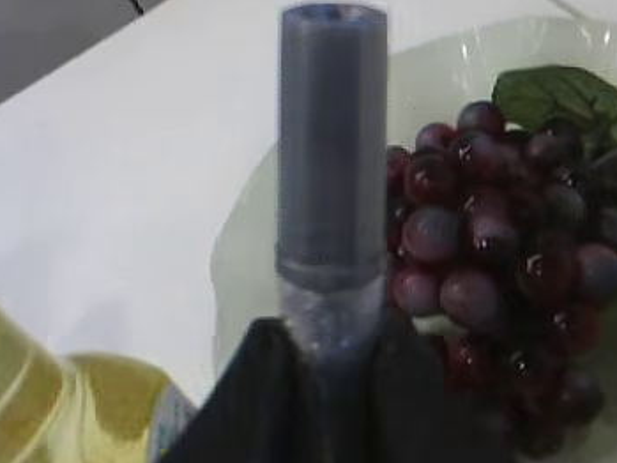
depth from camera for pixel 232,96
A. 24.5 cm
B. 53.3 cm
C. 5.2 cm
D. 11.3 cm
B
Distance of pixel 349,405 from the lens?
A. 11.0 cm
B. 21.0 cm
A
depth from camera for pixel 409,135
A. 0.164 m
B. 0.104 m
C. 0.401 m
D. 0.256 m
C
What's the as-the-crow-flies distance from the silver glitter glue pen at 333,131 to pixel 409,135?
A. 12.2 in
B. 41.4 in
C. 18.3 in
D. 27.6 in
A
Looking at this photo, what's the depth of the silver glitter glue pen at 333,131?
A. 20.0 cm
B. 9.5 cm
B
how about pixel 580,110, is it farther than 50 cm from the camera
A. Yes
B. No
B
